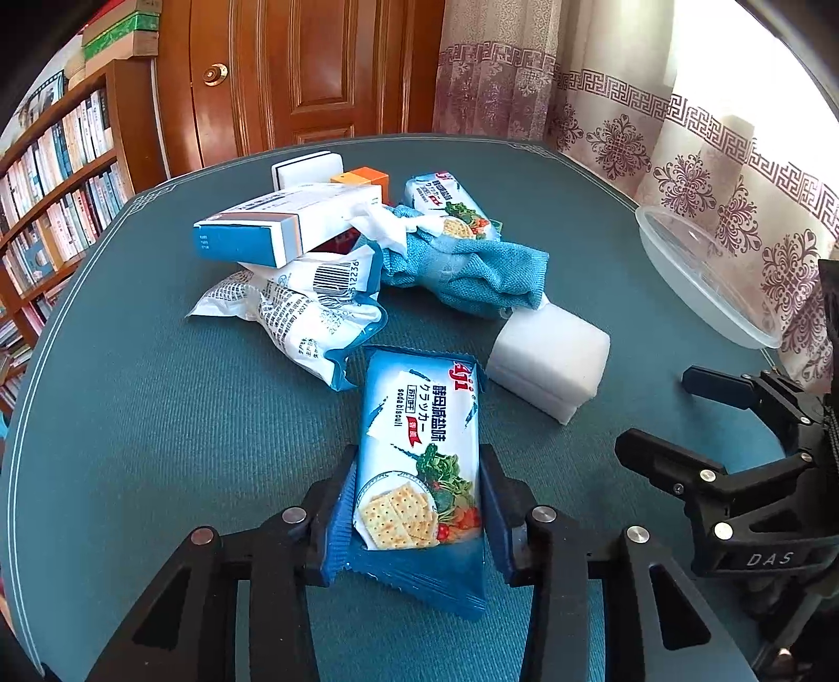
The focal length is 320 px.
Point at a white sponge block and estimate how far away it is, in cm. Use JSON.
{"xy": [549, 356], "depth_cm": 13.4}
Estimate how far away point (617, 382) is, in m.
0.163
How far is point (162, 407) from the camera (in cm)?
12.9
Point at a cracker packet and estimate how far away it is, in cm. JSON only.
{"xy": [418, 498], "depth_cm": 9.8}
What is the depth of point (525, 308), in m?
0.150
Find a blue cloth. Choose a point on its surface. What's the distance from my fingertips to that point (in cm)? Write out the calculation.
Where the fingertips would meet: at (421, 452), depth: about 13.1 cm
Blue cloth: at (476, 275), depth: about 14.9 cm
Forward = object depth - fingertip depth = 14.9 - 13.1 = 1.8 cm
Right of the fingertips: about 2.6 cm
Down from the fingertips: about -7.9 cm
Total distance = sqrt(forward^2 + right^2 + down^2) = sqrt(1.8^2 + 2.6^2 + (-7.9)^2) = 8.5 cm
